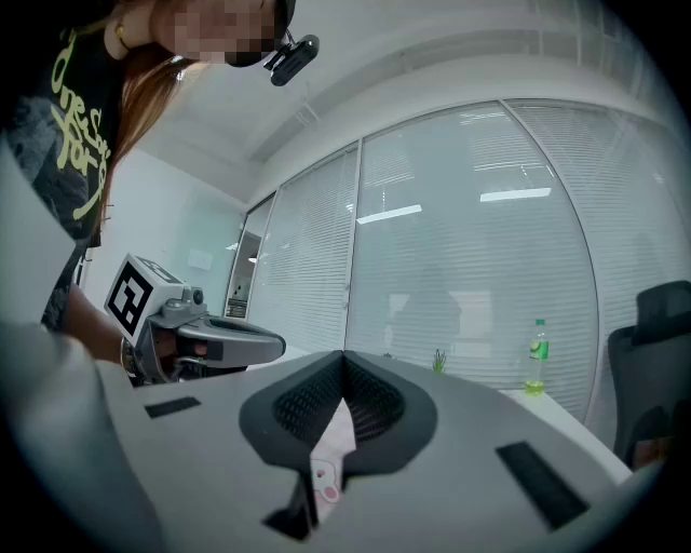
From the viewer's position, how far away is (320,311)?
89.7 centimetres

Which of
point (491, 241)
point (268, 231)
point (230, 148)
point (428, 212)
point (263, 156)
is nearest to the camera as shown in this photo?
point (491, 241)

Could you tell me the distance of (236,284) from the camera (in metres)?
2.12

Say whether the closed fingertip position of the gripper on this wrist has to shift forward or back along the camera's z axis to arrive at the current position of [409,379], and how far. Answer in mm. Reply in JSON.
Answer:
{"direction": "back", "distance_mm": 38}

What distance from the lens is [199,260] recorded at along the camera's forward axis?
1.74m

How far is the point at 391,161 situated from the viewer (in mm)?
911

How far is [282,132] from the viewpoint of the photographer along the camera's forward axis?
2.15m

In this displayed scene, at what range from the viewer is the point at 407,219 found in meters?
0.75

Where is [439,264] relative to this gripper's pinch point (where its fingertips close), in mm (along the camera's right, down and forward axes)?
(400, -76, 508)

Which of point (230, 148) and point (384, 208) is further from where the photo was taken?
point (230, 148)

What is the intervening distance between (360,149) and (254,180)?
96.27 inches

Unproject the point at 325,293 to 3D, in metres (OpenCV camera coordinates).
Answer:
(-0.111, 0.135, 0.914)

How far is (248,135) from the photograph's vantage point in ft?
6.79

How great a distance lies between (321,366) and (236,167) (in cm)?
347.7

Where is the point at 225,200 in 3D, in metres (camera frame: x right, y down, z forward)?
(-1.895, -1.096, 2.110)

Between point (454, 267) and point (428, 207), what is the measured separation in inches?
12.39

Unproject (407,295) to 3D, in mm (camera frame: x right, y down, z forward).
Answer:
(267, 110, 660)

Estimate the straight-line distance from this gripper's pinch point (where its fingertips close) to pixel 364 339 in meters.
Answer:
0.67

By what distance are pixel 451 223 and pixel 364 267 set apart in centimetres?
46.0

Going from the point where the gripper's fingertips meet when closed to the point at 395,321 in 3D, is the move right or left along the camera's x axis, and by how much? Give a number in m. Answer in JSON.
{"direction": "right", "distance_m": 0.225}

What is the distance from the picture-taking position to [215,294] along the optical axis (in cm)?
188.1

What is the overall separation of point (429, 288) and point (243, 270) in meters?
2.46

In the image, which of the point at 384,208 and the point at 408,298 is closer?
the point at 408,298

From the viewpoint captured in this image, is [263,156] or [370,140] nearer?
[370,140]

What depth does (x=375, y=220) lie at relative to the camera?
0.86 metres

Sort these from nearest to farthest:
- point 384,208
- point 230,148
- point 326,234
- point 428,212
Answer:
1. point 428,212
2. point 384,208
3. point 326,234
4. point 230,148

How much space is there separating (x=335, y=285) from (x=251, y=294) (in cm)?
103.5
